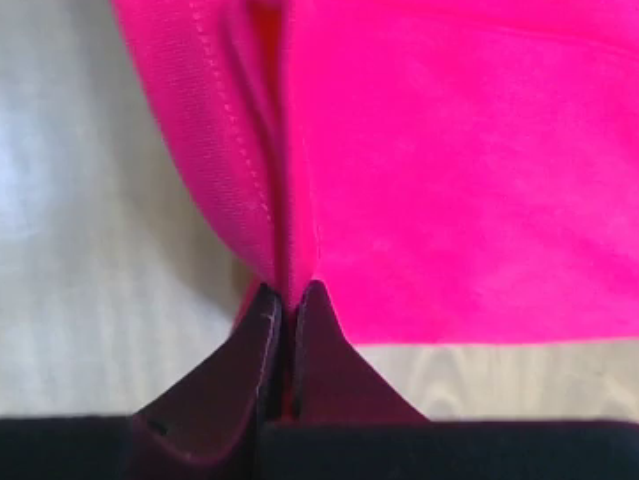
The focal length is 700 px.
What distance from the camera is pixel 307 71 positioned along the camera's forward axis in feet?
0.582

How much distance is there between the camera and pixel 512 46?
7.47 inches

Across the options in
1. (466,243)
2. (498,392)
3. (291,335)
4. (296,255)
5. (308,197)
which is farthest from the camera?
(498,392)

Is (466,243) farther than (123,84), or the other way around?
(466,243)

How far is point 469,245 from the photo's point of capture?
0.211m

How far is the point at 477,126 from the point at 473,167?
1.2cm

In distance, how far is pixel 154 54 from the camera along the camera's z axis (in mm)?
156

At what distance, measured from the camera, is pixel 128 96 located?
17.9cm

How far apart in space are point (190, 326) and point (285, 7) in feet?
0.311

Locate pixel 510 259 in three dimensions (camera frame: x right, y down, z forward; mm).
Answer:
(59, 6, 215)

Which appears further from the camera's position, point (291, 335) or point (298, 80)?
point (298, 80)

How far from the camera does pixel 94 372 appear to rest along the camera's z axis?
0.667 feet

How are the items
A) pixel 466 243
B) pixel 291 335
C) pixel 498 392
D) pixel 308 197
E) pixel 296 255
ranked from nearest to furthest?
pixel 291 335, pixel 296 255, pixel 308 197, pixel 466 243, pixel 498 392

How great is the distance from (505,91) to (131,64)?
0.335 ft

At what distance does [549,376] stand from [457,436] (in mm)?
226

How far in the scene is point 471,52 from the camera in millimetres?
188

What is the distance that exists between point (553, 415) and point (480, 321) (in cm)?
5.5

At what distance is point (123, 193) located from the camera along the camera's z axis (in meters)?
0.187

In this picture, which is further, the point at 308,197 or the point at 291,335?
the point at 308,197

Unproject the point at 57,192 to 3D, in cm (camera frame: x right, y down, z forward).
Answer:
(-6.9, -1.3, 18.3)

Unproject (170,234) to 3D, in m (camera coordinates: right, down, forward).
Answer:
(-0.041, -0.002, 0.194)

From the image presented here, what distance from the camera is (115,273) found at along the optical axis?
194 millimetres

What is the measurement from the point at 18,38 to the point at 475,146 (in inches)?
4.89
